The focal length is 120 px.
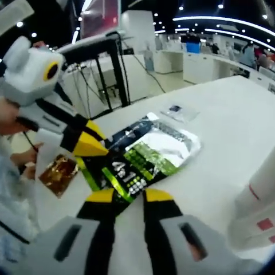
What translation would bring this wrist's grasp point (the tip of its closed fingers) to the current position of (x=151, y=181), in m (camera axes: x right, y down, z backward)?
(0.013, -0.005, -0.003)

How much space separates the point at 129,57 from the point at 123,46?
88.00 inches

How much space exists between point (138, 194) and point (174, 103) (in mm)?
215

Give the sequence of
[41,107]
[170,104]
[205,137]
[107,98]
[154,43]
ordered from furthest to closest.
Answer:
1. [154,43]
2. [107,98]
3. [170,104]
4. [205,137]
5. [41,107]

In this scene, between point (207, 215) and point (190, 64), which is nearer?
point (207, 215)

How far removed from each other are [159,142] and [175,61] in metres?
3.333

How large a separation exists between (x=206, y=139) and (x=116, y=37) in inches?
12.49

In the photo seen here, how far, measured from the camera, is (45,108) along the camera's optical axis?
0.441 ft

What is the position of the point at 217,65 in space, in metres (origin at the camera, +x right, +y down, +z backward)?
(1.533, -1.337, -1.596)

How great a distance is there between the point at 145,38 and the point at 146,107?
378.6cm

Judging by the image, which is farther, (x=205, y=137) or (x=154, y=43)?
(x=154, y=43)

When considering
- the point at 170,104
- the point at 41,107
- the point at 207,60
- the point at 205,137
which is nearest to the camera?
the point at 41,107

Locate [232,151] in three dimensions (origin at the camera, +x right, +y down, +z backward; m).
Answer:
(0.150, 0.021, -0.145)

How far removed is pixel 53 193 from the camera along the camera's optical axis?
0.127 metres

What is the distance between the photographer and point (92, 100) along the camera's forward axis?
4.614 feet

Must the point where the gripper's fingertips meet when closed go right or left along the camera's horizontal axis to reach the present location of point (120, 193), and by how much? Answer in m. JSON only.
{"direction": "left", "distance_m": 0.022}

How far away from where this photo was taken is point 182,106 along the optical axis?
0.250 m

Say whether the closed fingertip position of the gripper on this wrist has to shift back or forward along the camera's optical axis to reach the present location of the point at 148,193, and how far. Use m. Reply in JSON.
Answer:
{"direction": "back", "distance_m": 0.028}

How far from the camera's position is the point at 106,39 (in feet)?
0.754

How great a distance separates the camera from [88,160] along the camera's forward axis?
0.538 feet

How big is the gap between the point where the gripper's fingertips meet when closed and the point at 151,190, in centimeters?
2.5

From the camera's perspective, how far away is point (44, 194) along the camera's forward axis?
124 millimetres

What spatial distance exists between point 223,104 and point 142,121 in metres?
0.225

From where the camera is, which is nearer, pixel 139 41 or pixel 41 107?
pixel 41 107

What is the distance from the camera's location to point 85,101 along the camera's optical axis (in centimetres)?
138.1

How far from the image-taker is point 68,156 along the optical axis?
0.178 metres

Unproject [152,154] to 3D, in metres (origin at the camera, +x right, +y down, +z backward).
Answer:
(0.020, 0.023, -0.158)
